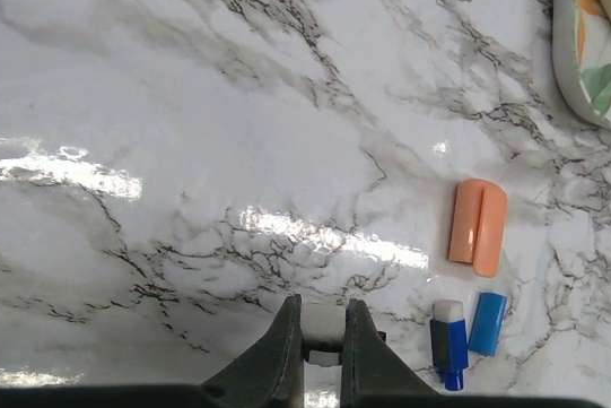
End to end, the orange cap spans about 4 centimetres.
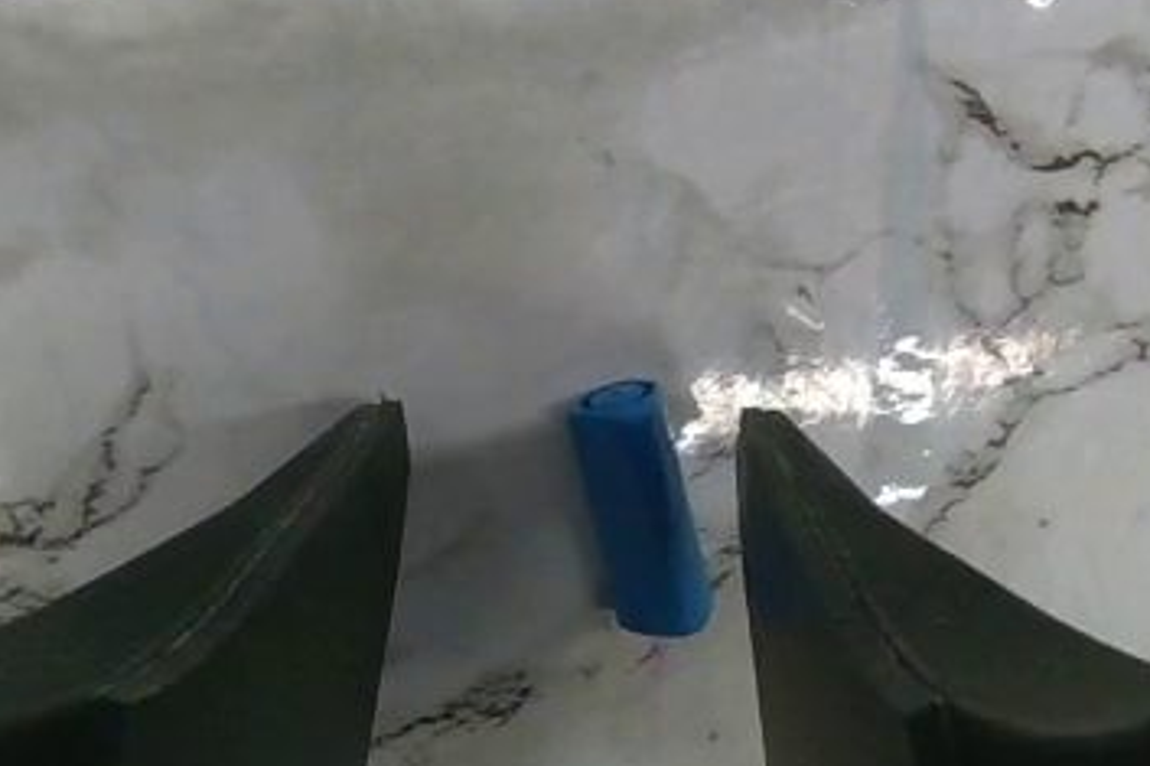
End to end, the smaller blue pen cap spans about 3 centimetres.
